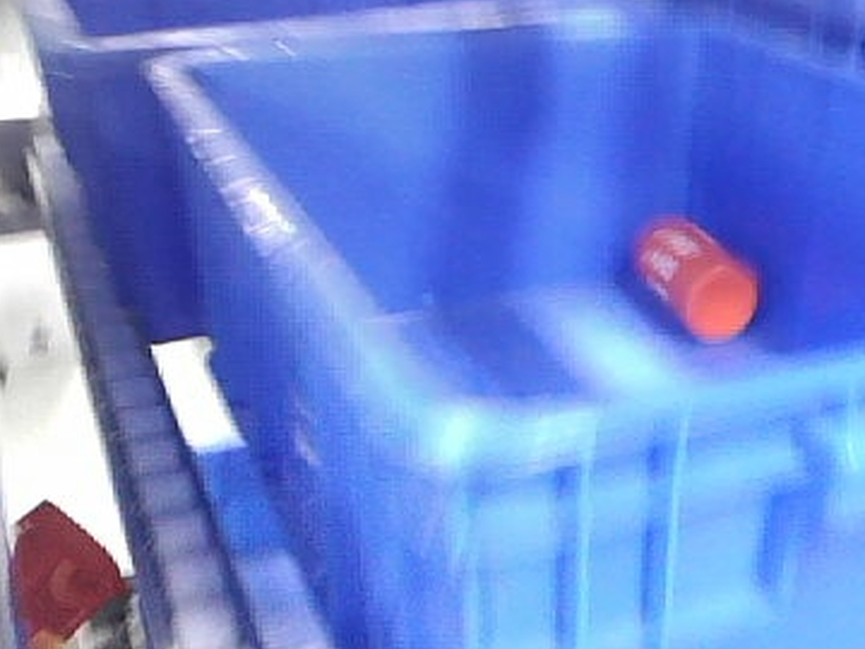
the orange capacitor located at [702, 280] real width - 4.4 cm
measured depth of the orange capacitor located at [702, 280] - 68.2 cm
